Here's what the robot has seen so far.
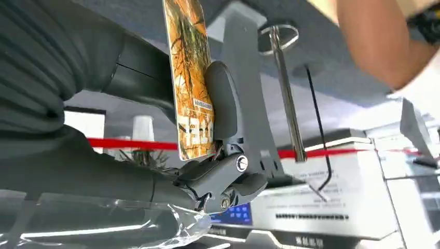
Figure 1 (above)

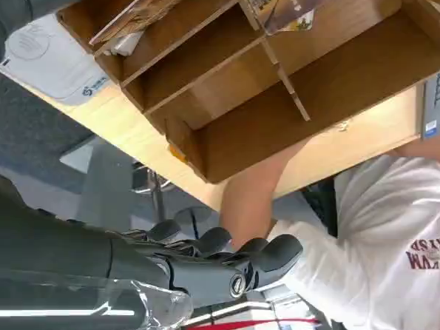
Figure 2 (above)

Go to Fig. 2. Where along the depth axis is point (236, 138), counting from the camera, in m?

roughly 0.30 m

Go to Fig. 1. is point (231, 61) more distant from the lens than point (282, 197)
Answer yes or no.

no

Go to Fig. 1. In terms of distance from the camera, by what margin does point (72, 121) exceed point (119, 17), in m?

roughly 0.98 m

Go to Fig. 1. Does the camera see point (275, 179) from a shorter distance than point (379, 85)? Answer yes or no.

yes

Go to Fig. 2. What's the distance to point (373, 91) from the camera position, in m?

roughly 0.25 m

